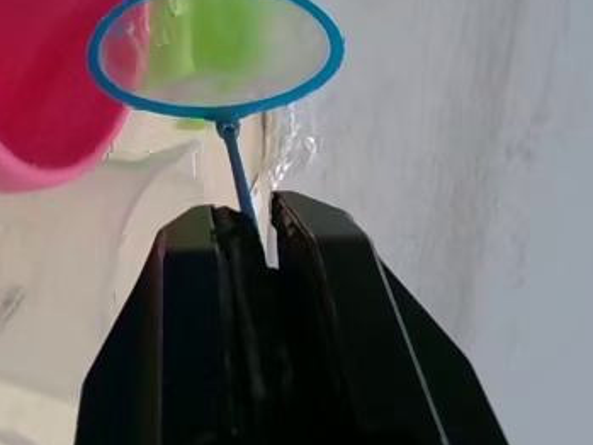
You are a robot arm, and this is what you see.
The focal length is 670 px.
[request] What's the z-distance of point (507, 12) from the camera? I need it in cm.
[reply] 74.5
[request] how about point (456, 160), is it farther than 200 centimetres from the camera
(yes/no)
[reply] no
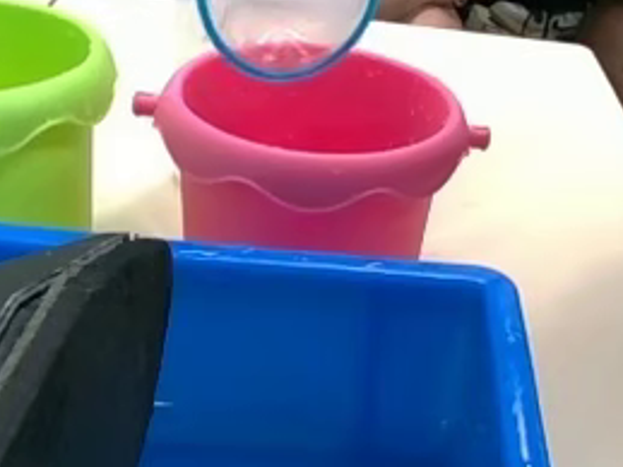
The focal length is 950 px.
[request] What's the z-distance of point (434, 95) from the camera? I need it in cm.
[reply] 40.2
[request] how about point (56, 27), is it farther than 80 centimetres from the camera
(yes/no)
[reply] no
